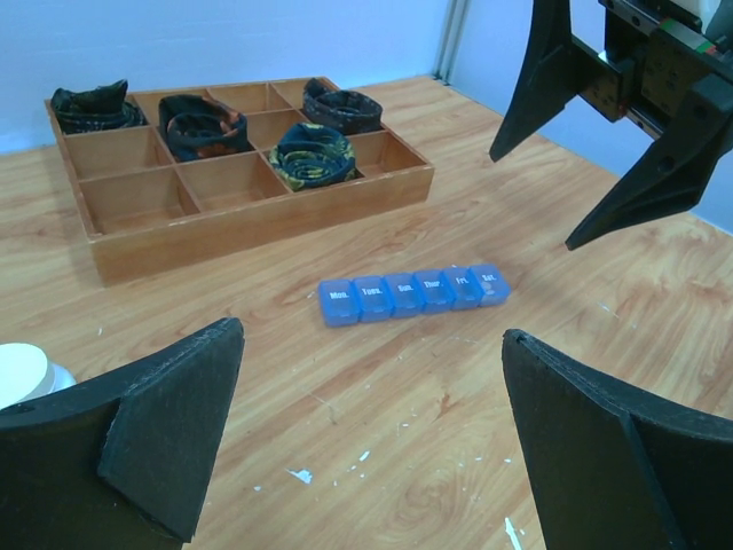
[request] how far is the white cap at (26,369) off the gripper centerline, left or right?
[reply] 0.166 meters to the left
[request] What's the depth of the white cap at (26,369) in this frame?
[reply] 0.212 meters
